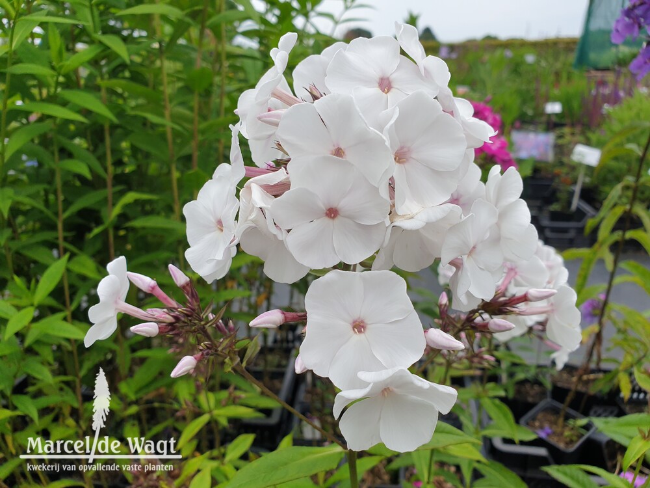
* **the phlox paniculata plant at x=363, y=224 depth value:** 0.187 meters.
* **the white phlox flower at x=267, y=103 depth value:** 0.198 meters.
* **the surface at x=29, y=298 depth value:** 0.258 meters.
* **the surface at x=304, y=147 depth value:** 0.186 meters.
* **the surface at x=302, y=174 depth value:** 0.184 meters.
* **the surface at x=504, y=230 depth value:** 0.210 meters.
